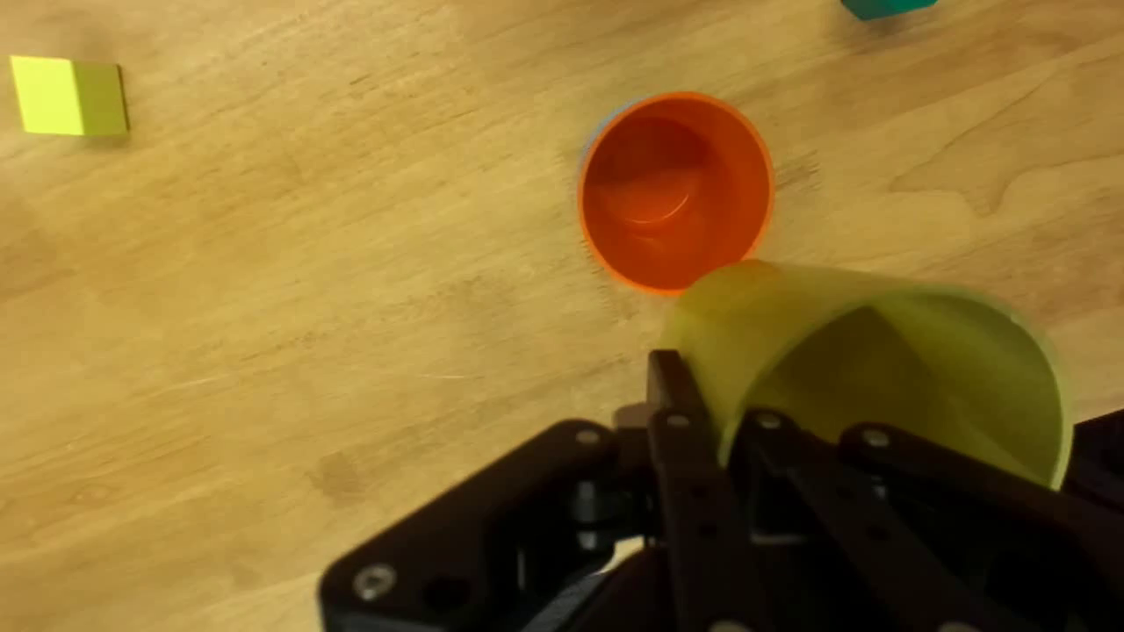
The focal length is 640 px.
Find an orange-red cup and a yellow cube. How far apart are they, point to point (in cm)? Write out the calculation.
Orange-red cup: pixel (677, 168), depth ≈ 32.5 cm
Yellow cube: pixel (68, 90), depth ≈ 30.3 cm
Gap across the image ≈ 29.2 cm
Depth gap = 32.5 − 30.3 = 2.2 cm
Distance = √(gap across the image² + depth gap²) = √(29.2² + 2.2²) = 29.3 cm
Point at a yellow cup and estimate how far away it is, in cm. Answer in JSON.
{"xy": [840, 348], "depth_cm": 20.1}
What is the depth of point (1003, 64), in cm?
33.5
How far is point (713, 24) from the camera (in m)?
0.33
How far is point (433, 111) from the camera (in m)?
0.34
